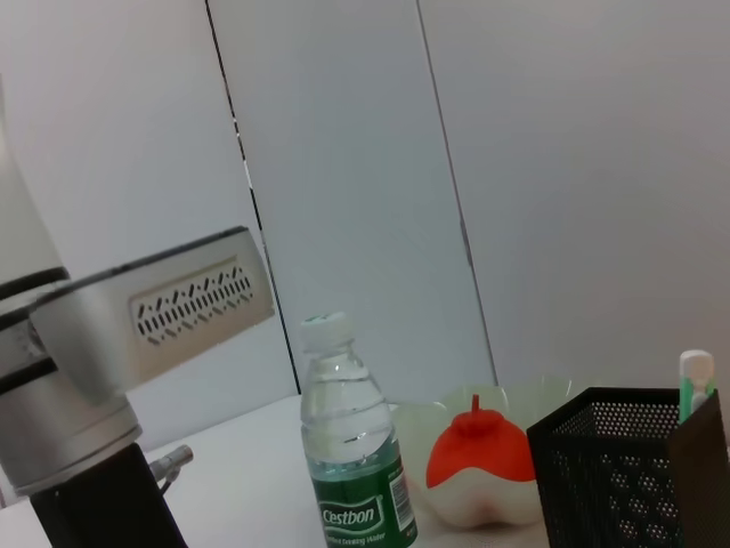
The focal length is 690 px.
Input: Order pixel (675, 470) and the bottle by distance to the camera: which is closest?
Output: Pixel (675, 470)
